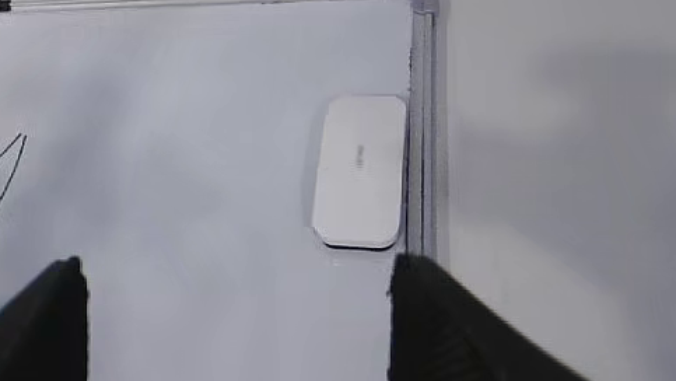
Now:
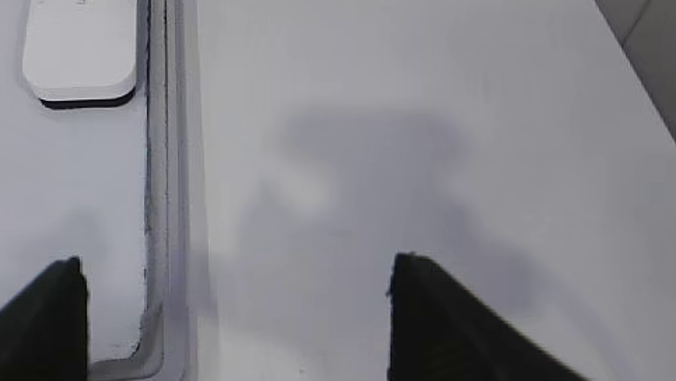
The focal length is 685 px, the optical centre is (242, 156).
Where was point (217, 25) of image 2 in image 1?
[466, 177]
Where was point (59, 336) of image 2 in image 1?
on the gripper
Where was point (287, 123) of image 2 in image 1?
[525, 281]
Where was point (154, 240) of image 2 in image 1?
hidden
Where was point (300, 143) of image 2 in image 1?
[536, 301]
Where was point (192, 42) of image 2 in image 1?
[444, 192]
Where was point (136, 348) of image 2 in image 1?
out of view
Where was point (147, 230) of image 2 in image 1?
hidden
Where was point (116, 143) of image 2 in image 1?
[381, 285]
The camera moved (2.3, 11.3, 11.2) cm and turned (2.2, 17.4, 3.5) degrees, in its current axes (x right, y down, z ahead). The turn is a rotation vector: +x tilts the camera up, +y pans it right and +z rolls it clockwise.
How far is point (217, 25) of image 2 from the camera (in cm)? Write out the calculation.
In image 1: (466, 177)
Lens distortion: small
Corrected for the turn = (466, 177) rotated by (-2.2, -17.4, -3.5) degrees = (252, 195)
Parallax in y = 195 - 25 = 170 px
Pixels from centre = 195 - 156 = 39 px
Depth = (focal length · move down - pixels from centre · move ahead) / parallax = (685 · 11.3 - 39 · 11.2) / 170 = (7740.5 - 436.8) / 170 = 7303.7 / 170 = 43.0 cm
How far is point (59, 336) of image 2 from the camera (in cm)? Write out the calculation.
In image 1: it moves with the camera, so can't triangulate
Depth by eye ≈ 10.2 cm
